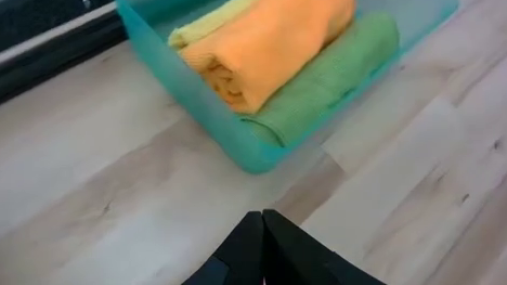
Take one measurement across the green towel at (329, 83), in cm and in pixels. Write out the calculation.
Actual size ≈ 3.9 cm
Edges: (310, 60), (341, 97)
Size in the image = sqrt((341 - 310)^2 + (97 - 60)^2) = 48 px
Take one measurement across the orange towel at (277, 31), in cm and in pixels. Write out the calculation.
Actual size ≈ 5.8 cm
Edges: (257, 2), (301, 66)
Size in the image = sqrt((301 - 257)^2 + (66 - 2)^2) = 78 px
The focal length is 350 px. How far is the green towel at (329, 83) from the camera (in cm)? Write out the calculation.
Depth = focal length * actual size / size in the image = 350 * 3.9 / 48 = 28.4 cm
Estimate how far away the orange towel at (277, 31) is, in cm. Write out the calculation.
Depth = focal length * actual size / size in the image = 350 * 5.8 / 78 = 26.0 cm
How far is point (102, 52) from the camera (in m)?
0.316
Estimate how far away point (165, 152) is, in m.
0.287
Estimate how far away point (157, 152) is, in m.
0.286
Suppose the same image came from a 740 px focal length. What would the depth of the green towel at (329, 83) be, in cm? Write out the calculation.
Depth = focal length * actual size / size in the image = 740 * 3.9 / 48 = 60.1 cm
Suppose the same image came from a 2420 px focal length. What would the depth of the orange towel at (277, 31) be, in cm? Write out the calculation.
Depth = focal length * actual size / size in the image = 2420 * 5.8 / 78 = 179.9 cm
